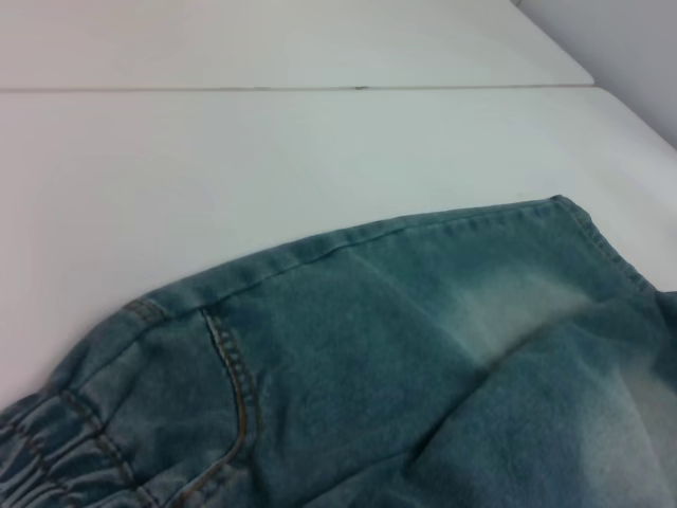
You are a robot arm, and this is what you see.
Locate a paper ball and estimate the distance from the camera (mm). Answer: I'd need a view that shows the paper ball, and this one doesn't.
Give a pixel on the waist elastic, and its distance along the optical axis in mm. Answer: (42,456), 232 mm
